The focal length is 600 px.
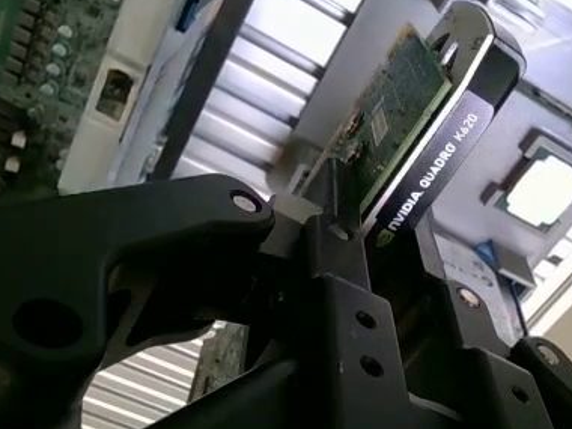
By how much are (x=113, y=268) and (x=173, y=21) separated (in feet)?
0.553

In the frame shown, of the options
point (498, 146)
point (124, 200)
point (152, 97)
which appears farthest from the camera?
point (498, 146)

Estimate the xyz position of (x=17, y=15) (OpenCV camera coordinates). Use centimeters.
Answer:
(-16.0, -11.9, 37.4)

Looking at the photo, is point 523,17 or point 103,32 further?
point 103,32

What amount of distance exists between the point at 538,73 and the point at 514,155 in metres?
0.059

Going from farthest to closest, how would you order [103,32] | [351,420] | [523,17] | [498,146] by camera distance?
[498,146] → [103,32] → [523,17] → [351,420]

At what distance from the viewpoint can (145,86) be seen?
24.2 cm

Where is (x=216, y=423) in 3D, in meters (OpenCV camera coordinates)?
(-0.008, 0.025, 0.071)

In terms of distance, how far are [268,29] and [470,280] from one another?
0.213 m

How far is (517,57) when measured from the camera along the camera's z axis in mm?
118

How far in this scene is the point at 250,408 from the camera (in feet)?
0.246

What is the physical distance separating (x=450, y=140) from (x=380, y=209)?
21 mm

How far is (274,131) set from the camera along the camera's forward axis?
1.378 ft

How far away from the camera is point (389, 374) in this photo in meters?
0.080

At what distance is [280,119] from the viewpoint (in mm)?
415

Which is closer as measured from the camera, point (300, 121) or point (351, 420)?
point (351, 420)

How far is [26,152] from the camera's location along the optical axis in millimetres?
413

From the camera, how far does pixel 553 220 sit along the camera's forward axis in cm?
41.0

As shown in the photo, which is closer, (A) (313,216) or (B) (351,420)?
(B) (351,420)

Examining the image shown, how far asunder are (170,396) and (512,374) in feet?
1.680

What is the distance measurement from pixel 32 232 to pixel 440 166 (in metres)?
0.080

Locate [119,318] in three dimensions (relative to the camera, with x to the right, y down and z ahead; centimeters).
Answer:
(-2.4, 1.5, 9.1)

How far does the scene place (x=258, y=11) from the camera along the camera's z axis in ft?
1.249
